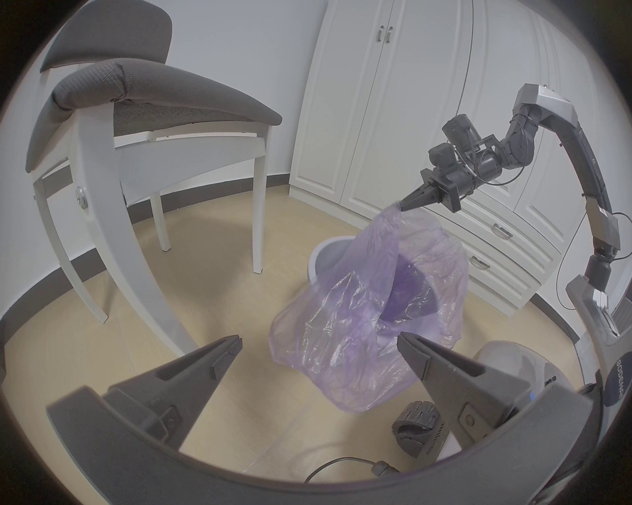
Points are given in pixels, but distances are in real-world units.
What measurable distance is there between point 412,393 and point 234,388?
39.4 cm

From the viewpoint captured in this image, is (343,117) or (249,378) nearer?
(249,378)

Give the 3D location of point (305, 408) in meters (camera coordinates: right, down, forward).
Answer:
(-0.020, 0.305, 0.262)

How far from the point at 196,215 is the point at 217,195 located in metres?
0.247

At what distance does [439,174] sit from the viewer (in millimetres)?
229

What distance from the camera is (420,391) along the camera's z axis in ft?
0.983

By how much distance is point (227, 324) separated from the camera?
37.1cm

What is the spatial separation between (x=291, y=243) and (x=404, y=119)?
29.49 inches

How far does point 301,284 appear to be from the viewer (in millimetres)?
538

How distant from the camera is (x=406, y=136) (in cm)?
61.0

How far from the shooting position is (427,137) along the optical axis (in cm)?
56.0

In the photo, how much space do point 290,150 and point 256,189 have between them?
3.464ft

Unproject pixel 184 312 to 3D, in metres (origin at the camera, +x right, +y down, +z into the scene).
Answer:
(-0.336, 0.151, 0.359)

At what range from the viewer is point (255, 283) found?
49.6 centimetres

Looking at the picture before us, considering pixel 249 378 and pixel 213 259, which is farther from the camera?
pixel 213 259

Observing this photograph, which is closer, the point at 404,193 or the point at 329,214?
the point at 404,193

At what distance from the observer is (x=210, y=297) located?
417mm

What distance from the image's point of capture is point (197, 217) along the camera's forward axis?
71.2cm

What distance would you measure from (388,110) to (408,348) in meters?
0.918

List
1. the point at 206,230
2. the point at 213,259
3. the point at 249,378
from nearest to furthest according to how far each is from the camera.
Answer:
the point at 249,378, the point at 213,259, the point at 206,230

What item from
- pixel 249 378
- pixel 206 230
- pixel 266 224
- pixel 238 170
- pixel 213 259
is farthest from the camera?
pixel 238 170

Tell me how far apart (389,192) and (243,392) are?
911mm

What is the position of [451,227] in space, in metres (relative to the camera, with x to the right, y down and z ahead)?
(0.620, -0.122, 0.650)
